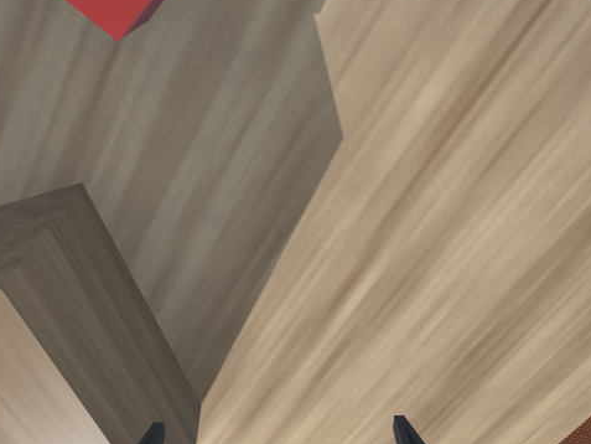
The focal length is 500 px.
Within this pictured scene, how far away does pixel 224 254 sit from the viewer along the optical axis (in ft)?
0.526

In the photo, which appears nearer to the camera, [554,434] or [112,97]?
[112,97]

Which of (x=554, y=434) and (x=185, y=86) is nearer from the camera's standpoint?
(x=185, y=86)

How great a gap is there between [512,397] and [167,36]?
183 mm

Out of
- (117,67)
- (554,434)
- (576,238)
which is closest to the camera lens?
(117,67)

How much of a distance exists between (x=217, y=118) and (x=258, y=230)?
37 mm

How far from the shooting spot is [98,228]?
0.148m

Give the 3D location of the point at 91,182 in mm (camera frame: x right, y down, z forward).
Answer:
(-59, -11, 146)

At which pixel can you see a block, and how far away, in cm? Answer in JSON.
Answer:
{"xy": [72, 340], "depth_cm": 12.0}

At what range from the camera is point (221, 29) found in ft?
0.419

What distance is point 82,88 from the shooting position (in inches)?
5.23

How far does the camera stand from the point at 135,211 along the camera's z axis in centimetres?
15.1

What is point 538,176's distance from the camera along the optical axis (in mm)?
153

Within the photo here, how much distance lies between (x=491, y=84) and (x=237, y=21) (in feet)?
0.234

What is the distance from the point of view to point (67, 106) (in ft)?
0.442

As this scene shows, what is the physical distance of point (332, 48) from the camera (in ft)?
0.432

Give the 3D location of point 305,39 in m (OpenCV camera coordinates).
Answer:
(0.003, -0.047, 0.130)
